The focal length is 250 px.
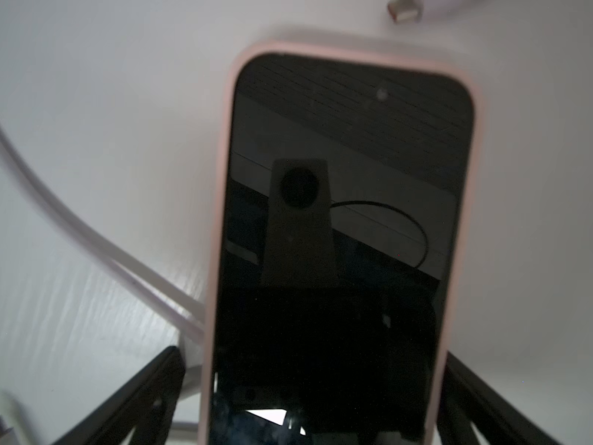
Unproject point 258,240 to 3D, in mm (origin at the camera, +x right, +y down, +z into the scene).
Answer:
(-13, 5, 84)

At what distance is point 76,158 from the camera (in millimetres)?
88

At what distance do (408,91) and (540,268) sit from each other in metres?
0.08

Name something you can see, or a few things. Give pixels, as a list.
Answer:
- pink-cased phone (346, 192)

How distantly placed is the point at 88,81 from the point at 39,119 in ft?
0.07

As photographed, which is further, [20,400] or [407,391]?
[20,400]

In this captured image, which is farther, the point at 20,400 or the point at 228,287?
the point at 20,400

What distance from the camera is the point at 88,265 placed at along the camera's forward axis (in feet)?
0.31

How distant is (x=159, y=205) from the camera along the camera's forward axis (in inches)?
3.61

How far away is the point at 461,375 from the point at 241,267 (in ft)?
0.25

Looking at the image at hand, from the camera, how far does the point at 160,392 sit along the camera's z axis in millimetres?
84

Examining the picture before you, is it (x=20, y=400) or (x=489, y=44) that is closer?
(x=489, y=44)

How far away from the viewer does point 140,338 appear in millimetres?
102

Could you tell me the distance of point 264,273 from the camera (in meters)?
0.09

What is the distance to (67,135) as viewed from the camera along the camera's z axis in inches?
3.41

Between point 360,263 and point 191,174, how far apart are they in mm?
66

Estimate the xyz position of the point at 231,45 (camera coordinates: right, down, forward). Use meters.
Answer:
(-0.021, -0.054, 0.081)

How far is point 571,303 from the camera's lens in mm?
97
